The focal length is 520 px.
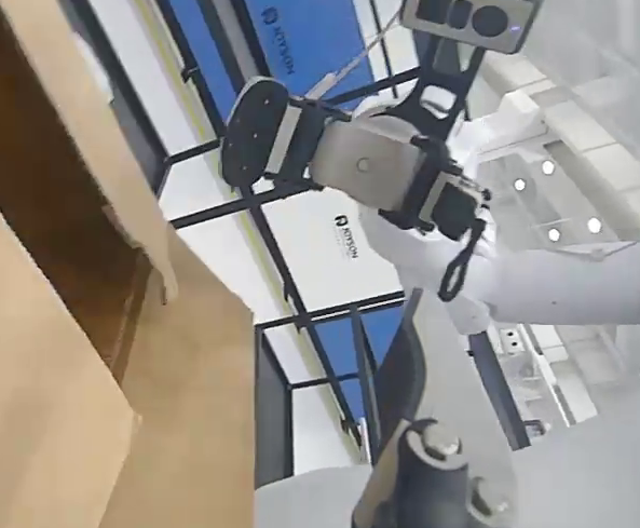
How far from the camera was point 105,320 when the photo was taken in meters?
0.281

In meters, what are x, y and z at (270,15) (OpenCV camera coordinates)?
(-0.256, -1.353, 2.867)

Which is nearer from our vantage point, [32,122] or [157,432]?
[157,432]

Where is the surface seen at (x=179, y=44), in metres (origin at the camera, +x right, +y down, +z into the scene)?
(-0.790, -1.292, 2.949)

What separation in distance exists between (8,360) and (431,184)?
9.26 inches

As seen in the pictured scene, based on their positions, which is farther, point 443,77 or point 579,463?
point 579,463

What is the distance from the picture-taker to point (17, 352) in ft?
0.532

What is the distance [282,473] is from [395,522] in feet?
5.595

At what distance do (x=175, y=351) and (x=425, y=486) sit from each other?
238 mm

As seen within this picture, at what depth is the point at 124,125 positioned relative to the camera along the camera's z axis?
4.037 ft

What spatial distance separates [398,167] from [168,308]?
157mm

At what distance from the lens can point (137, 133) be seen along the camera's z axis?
1.277 metres

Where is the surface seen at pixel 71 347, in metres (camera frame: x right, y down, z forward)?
(-0.099, 0.034, 0.194)

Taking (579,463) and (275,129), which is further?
(579,463)

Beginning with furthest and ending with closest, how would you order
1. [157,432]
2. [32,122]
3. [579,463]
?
1. [579,463]
2. [32,122]
3. [157,432]

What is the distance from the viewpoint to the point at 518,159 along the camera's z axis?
5.404 metres

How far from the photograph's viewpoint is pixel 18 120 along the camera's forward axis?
308 mm

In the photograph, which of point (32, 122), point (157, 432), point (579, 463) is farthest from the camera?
point (579, 463)

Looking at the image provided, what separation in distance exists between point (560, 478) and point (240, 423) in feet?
0.952

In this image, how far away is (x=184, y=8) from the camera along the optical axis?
2773 millimetres

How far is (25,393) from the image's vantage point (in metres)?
0.161

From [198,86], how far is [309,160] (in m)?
3.081

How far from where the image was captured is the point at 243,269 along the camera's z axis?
318.7 cm
